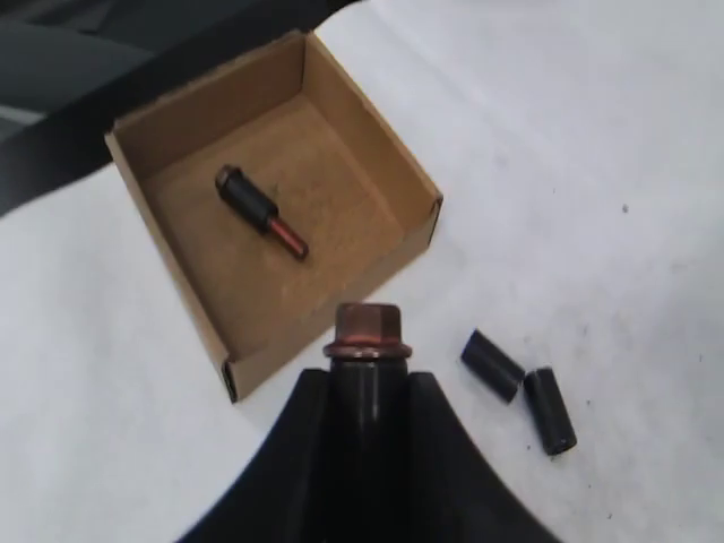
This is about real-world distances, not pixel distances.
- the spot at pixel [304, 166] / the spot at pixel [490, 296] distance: 14.4cm
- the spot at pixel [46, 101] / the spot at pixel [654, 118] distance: 45.9cm
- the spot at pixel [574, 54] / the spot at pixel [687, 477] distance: 31.8cm
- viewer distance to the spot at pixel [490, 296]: 33.8cm
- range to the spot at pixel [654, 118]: 42.2cm
